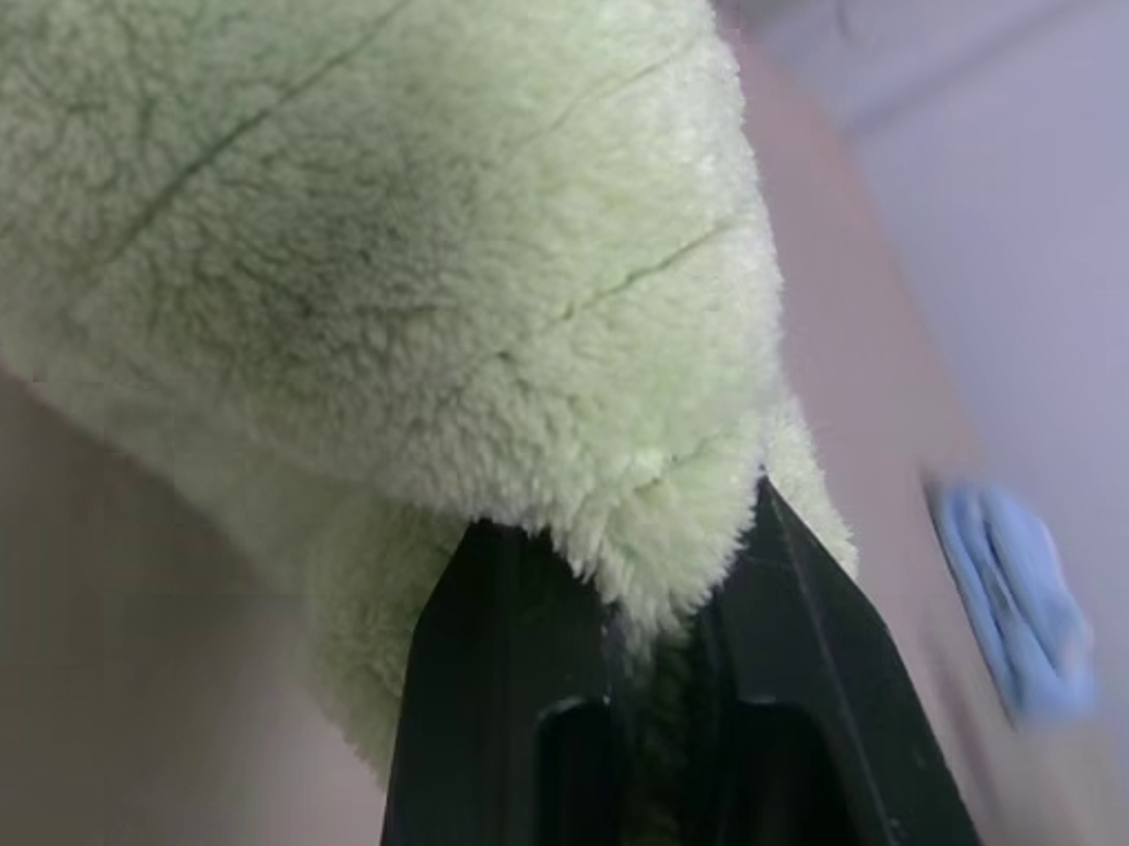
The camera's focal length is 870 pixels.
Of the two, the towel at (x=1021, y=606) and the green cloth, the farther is the towel.
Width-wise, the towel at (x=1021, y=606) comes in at 7 centimeters.
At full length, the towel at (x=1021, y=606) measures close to 15 centimeters.
